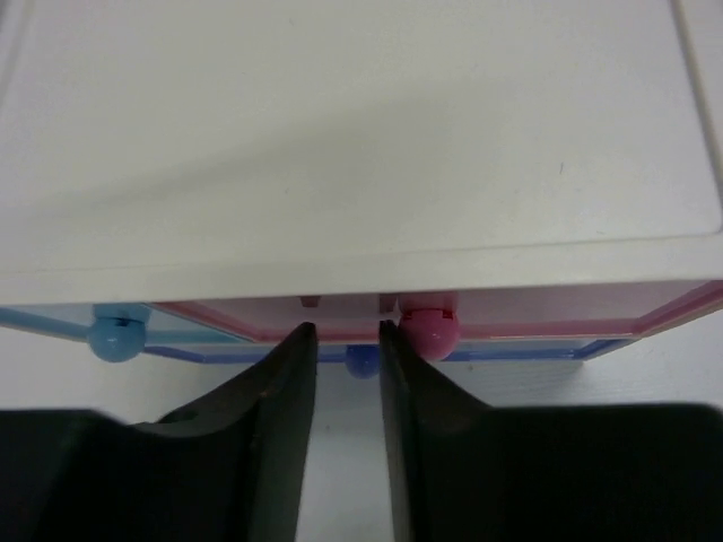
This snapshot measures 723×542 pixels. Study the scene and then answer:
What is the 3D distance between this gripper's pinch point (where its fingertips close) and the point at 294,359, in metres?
0.044

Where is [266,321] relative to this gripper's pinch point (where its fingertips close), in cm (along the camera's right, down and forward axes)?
(-3.2, -0.1, 2.0)

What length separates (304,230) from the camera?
112 millimetres

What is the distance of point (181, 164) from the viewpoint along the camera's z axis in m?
0.126

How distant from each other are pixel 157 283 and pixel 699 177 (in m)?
0.132

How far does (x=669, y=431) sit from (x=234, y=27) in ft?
0.504

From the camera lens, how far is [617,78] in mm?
109

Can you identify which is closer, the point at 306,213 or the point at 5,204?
the point at 306,213

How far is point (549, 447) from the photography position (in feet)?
0.104

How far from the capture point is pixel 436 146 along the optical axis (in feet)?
0.367

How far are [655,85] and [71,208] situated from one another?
0.161 metres

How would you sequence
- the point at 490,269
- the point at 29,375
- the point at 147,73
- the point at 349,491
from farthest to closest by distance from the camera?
the point at 29,375 → the point at 349,491 → the point at 147,73 → the point at 490,269

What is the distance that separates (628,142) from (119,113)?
0.474ft

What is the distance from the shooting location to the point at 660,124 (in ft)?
0.340

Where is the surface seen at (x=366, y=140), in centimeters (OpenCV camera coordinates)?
(0.1, -3.5, 11.6)

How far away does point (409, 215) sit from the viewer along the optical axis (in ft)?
0.352

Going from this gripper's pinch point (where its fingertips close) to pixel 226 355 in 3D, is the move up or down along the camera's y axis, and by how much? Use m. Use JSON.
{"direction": "down", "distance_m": 0.028}

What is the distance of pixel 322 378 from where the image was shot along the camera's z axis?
26.3 centimetres

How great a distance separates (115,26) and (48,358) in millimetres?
248

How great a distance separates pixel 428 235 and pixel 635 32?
0.249ft

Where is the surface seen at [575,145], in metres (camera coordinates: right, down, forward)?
(0.050, -0.031, 0.105)

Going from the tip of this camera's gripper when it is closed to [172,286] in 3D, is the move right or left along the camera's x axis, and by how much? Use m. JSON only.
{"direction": "left", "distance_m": 0.044}

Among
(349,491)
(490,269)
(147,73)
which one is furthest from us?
(349,491)

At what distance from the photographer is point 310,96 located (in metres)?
0.125

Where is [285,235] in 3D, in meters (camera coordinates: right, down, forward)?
(-0.020, -0.010, 0.112)

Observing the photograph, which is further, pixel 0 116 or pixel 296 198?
pixel 0 116
